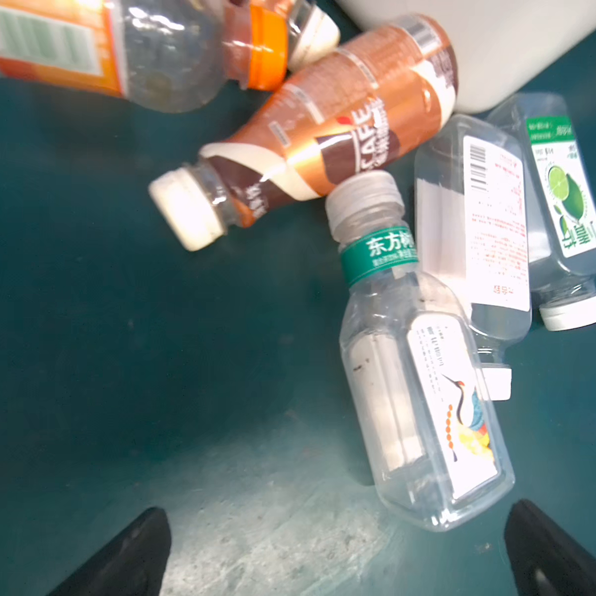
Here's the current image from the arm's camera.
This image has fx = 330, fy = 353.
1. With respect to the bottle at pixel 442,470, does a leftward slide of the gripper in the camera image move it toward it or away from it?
away from it
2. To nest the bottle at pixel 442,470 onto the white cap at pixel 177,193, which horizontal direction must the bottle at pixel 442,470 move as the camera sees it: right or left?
left
